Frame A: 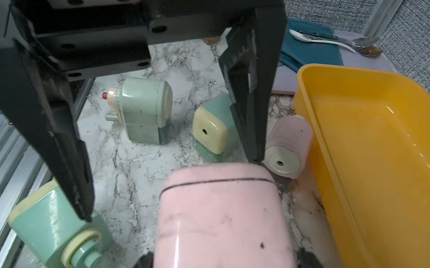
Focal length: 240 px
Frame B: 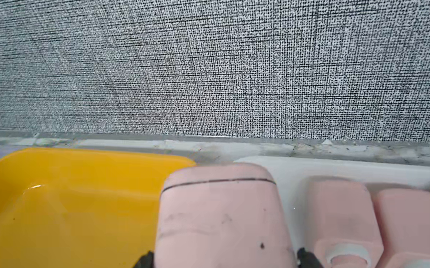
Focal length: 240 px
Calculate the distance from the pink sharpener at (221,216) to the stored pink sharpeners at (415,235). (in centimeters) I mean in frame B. I get 20.3cm.
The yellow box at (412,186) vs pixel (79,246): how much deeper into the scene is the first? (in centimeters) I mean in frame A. The yellow box at (412,186) sits 17.2cm further back.
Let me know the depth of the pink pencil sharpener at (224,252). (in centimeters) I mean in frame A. It's 7.8cm away.
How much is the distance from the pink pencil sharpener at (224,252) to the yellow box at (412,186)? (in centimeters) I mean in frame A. About 45.4cm apart.
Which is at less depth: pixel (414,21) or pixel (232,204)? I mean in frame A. It looks like pixel (232,204) is nearer.
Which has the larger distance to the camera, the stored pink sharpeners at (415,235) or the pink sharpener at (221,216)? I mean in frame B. The stored pink sharpeners is more distant.
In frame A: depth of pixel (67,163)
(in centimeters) Its depth is about 12.1cm.
